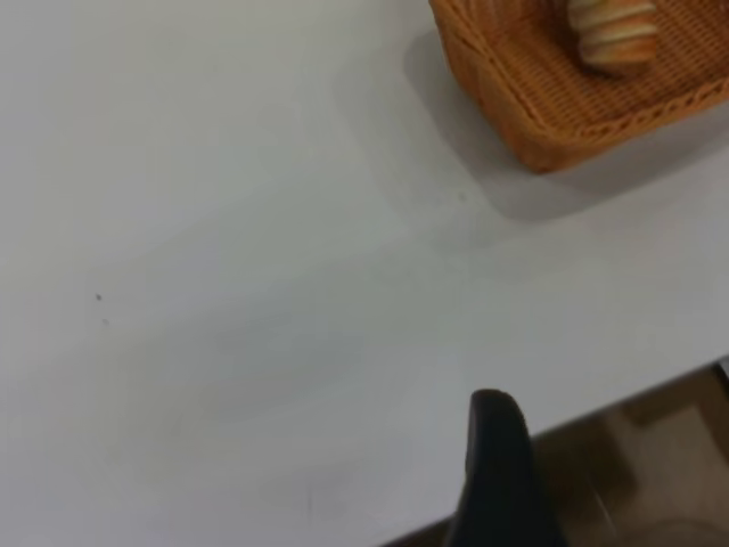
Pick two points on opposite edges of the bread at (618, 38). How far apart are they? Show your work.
Actual span ≈ 5.5 cm
Opposite edges: (578, 38), (655, 38)
Span in the image = 655 - 578 = 77 px
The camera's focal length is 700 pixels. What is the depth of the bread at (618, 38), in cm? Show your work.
Distance from the camera = focal length · actual span / span in the image = 700 · 5.5 / 77 = 50.0 cm
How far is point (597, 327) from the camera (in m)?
0.478
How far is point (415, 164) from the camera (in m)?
0.535
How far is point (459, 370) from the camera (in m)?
0.465
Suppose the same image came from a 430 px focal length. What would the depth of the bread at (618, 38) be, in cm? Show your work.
Distance from the camera = focal length · actual span / span in the image = 430 · 5.5 / 77 = 30.7 cm
